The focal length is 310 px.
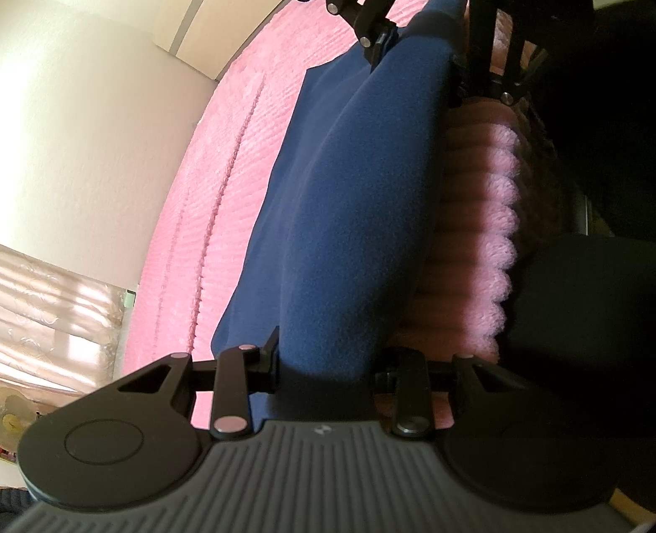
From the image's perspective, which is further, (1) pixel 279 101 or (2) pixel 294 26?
(2) pixel 294 26

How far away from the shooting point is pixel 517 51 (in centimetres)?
11.6

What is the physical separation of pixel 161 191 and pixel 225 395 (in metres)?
1.492

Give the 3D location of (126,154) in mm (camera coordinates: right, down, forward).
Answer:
(-955, -527, 1171)

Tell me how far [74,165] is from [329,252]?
5.068 ft

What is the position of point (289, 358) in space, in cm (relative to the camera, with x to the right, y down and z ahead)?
(-1.3, 3.1, 10.2)

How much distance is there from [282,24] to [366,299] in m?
0.872

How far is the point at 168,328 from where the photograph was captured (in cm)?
50.2

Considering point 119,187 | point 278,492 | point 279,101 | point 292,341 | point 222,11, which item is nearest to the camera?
point 278,492

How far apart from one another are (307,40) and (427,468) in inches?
21.89

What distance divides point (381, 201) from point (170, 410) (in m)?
0.089

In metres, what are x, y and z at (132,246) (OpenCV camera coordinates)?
(-0.887, -0.088, 1.210)

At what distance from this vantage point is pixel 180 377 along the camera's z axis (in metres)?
0.078

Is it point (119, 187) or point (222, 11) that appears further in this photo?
point (119, 187)

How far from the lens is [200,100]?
1.377 metres

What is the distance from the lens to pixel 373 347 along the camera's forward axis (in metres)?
0.099

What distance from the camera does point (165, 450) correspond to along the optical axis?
4.9cm

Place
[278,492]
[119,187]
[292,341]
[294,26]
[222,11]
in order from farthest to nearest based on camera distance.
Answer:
[119,187] → [222,11] → [294,26] → [292,341] → [278,492]

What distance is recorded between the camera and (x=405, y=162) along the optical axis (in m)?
0.103

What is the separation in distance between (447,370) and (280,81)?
48.4cm

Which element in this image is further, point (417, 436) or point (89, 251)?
point (89, 251)

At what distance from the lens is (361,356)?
0.098 metres

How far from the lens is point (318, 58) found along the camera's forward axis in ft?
1.123
